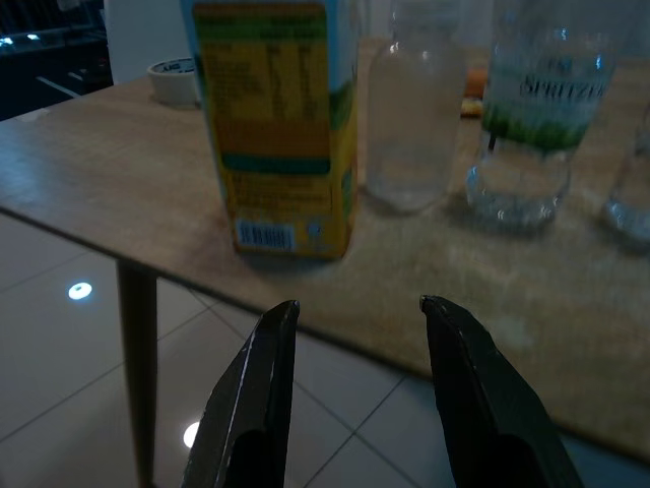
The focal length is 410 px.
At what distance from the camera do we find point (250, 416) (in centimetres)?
6.8

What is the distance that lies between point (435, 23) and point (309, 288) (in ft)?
0.52

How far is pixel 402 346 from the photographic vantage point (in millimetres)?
189

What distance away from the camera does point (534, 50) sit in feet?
0.70

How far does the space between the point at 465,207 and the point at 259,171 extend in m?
0.15

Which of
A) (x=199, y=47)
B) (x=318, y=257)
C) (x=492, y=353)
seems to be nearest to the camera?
(x=492, y=353)

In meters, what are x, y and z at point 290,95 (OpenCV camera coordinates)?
(-0.015, -0.065, 0.185)

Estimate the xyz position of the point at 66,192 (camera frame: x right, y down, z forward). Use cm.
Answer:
(-19.7, -3.6, 31.6)

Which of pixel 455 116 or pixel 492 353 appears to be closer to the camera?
pixel 492 353

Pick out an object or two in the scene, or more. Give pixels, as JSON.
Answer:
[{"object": "clear empty bottle", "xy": [410, 111]}]

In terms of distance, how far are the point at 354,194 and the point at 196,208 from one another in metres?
0.11

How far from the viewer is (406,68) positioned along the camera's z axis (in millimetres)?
239

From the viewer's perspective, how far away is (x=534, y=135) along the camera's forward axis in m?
0.24

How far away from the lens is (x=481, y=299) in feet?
0.69

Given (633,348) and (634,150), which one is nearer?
(633,348)

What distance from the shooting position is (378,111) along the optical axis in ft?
0.85

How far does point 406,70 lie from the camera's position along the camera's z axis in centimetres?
23.9

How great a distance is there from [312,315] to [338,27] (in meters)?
0.13
